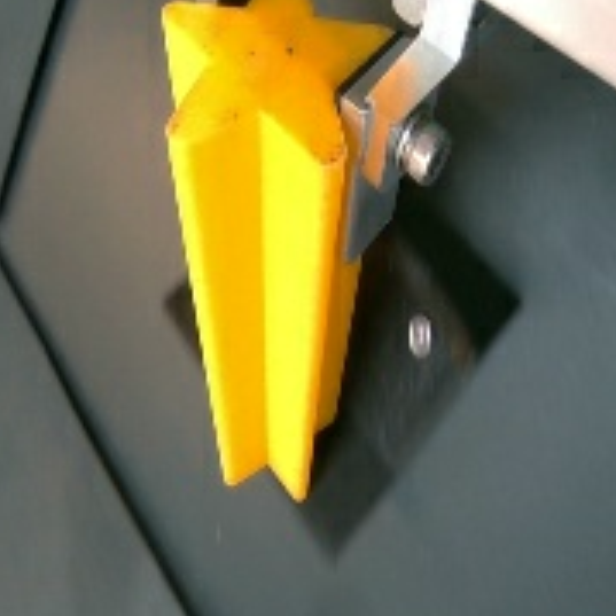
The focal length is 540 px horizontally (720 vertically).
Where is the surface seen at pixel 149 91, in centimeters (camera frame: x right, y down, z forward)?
(-9.0, -9.2, 29.6)

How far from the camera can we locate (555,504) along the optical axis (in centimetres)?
21.6

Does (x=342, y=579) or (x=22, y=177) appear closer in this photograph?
(x=342, y=579)

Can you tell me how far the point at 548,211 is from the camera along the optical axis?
0.205 m

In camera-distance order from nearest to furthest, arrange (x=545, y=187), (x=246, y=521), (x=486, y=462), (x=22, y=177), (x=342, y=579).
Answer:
(x=545, y=187), (x=486, y=462), (x=342, y=579), (x=246, y=521), (x=22, y=177)

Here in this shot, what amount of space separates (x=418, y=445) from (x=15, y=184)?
30.8cm

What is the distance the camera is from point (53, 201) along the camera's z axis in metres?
0.348

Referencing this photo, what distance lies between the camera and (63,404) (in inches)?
13.79

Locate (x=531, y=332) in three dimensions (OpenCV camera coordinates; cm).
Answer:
(8.6, 0.7, 21.3)

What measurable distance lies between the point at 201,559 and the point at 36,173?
22.1 cm

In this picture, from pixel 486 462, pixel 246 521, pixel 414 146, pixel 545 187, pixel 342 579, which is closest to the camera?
pixel 414 146

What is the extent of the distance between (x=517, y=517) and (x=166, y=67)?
0.784 ft

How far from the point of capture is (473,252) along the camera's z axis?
220 mm

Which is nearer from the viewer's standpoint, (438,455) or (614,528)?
(614,528)

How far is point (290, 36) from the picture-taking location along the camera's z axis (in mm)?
126

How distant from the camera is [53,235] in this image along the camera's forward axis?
352 millimetres

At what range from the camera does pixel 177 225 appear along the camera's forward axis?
29.7cm

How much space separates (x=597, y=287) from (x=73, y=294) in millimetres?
299

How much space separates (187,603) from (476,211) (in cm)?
24.0

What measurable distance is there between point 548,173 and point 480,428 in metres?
0.081

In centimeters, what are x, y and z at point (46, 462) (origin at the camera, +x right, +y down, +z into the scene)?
(-16.8, 7.5, 33.7)

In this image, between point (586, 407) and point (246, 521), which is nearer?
point (586, 407)

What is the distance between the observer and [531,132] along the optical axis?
8.06 inches
